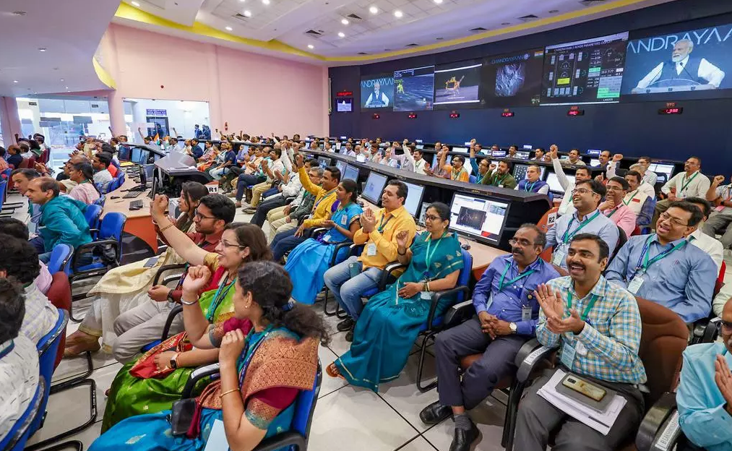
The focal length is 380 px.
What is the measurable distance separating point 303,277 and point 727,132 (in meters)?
8.63

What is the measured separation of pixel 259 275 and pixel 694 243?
288 cm

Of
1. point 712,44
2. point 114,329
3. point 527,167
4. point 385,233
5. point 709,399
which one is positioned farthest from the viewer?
point 712,44

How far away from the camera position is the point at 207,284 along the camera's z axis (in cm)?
212

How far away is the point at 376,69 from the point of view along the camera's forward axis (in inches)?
601

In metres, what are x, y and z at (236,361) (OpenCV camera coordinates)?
(-0.45, 0.48, 1.31)

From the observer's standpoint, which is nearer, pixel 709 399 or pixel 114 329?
pixel 709 399

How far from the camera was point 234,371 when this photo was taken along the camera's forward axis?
4.11 feet

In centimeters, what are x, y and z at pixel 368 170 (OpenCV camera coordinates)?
(4, -77, 527)

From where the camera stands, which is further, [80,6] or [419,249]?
[80,6]

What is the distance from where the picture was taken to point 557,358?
6.58 ft

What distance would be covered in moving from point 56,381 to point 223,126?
1353 centimetres

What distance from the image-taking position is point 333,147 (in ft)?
43.8

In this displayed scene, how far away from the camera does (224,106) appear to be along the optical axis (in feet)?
48.0

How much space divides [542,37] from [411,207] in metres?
8.53

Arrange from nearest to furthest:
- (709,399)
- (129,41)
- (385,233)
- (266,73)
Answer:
(709,399), (385,233), (129,41), (266,73)

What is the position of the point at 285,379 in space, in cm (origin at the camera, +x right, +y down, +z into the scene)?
(-26, 49, 119)

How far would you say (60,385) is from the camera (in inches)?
93.5

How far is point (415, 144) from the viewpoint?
12.2 m

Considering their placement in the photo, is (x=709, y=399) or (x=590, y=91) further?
(x=590, y=91)

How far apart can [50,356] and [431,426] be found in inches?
77.4

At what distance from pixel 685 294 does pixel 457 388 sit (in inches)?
62.6

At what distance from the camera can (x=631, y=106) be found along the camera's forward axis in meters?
8.31
